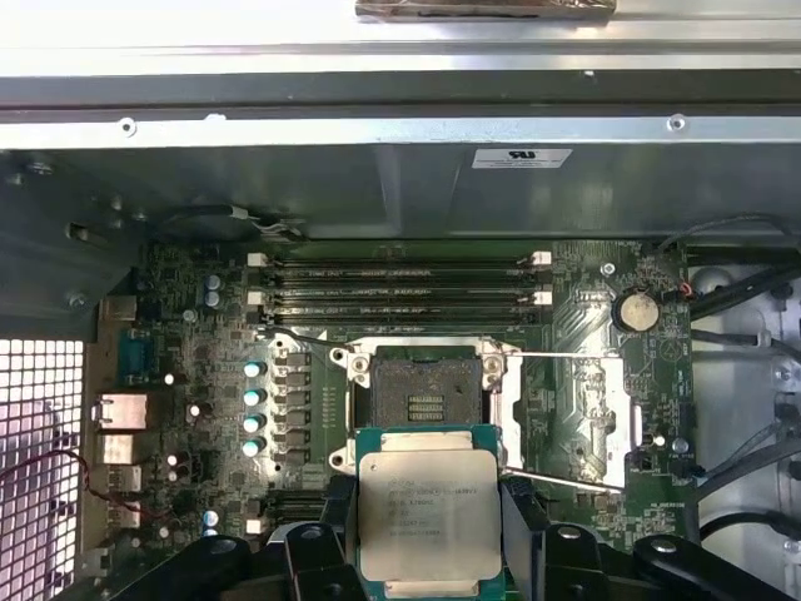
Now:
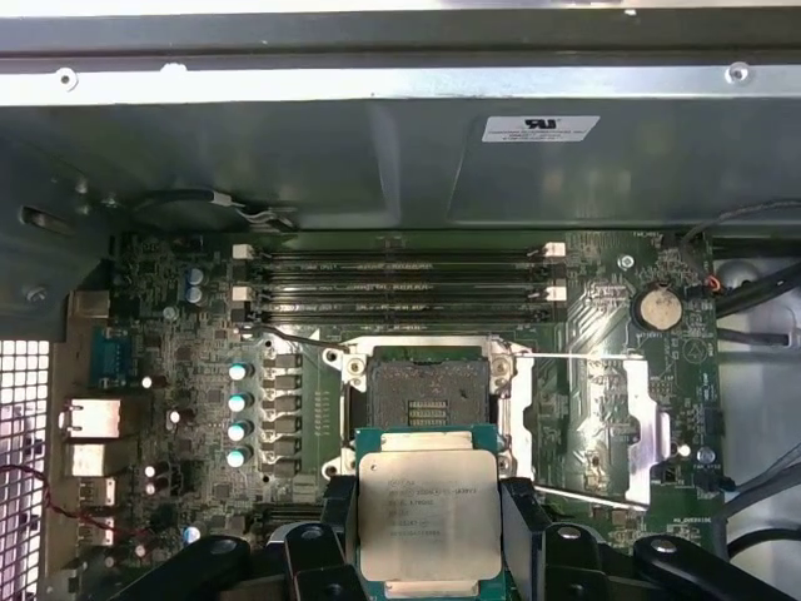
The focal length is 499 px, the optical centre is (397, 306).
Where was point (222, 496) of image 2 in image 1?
[237, 483]
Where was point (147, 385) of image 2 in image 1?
[169, 381]
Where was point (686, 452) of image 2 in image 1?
[661, 442]
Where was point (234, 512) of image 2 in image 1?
[249, 498]
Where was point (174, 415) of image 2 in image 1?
[194, 408]
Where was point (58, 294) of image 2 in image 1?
[94, 300]
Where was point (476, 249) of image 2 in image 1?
[470, 257]
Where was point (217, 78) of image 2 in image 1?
[251, 126]
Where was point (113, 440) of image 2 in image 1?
[140, 431]
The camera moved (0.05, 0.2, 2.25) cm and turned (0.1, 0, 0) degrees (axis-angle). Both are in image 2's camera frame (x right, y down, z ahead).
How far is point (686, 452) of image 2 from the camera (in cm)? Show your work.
Same point in image 1: (661, 442)
Lens distortion: small
Corrected for the turn = (661, 442) rotated by (-0.1, 0, 0) degrees = (661, 443)
Parallax in x = 661 - 686 = -25 px
Pixels from centre = 661 - 397 = 264 px
Depth = (focal length * move right - pixels from centre * move ahead) / parallax = (499 * 0.05 - 264 * 2.25) / (-25) = (24.95 - 594) / (-25) = -569.05 / (-25) = 22.8 cm
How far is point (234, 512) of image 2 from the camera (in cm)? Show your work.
Same point in image 1: (249, 498)
Lens distortion: small
Corrected for the turn = (249, 498) rotated by (-0.1, 0, 0) degrees = (249, 499)
Parallax in x = 249 - 234 = 15 px
Pixels from centre = 249 - 397 = -148 px
Depth = (focal length * move right - pixels from centre * move ahead) / parallax = (499 * 0.05 - (-148) * 2.25) / 15 = (24.95 - (-333)) / 15 = 357.95 / 15 = 23.9 cm
